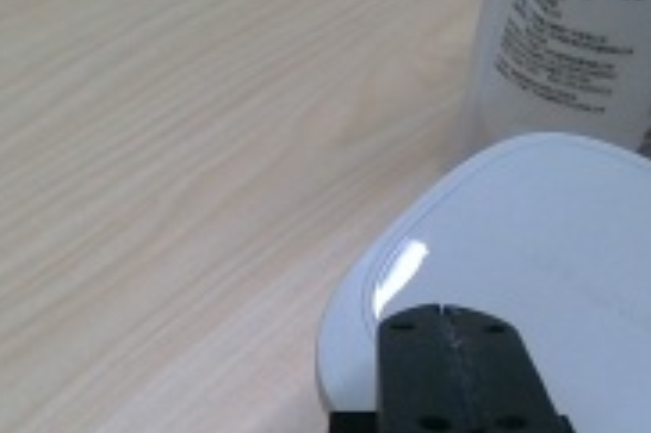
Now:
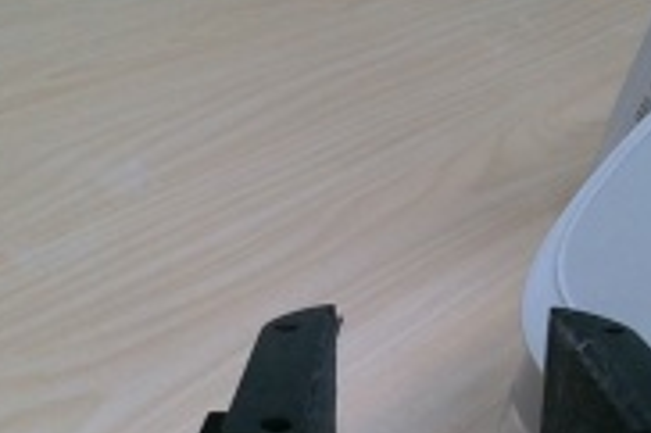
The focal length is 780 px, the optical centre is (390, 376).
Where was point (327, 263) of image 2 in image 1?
[168, 260]
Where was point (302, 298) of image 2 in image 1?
[139, 310]
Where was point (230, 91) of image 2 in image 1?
[48, 59]
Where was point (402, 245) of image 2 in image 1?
[257, 225]
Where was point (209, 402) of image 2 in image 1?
out of view
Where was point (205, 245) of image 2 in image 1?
[22, 257]
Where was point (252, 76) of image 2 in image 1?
[73, 37]
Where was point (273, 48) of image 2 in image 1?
out of view
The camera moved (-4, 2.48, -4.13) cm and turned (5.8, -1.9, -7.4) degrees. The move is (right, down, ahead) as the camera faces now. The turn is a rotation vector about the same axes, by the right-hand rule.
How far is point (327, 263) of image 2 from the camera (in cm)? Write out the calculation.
In image 1: (168, 260)
Lens distortion: small
Without the rotation = (168, 260) rotated by (-5.8, 1.9, 7.4) degrees = (209, 315)
Parallax in x = 209 - 327 = -118 px
Pixels from centre = 209 - 390 = -181 px
Depth = (focal length × move right - pixels from centre × move ahead) / parallax = (780 × (-4) - (-181) × (-4.13)) / (-118) = (-3120 - 747.53) / (-118) = -3867.53 / (-118) = 32.8 cm
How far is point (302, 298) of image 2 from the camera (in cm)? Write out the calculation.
In image 1: (139, 310)
Lens distortion: small
Without the rotation = (139, 310) rotated by (-5.8, 1.9, 7.4) degrees = (174, 360)
Parallax in x = 174 - 302 = -128 px
Pixels from centre = 174 - 390 = -216 px
Depth = (focal length × move right - pixels from centre × move ahead) / parallax = (780 × (-4) - (-216) × (-4.13)) / (-128) = (-3120 - 892.08) / (-128) = -4012.08 / (-128) = 31.3 cm
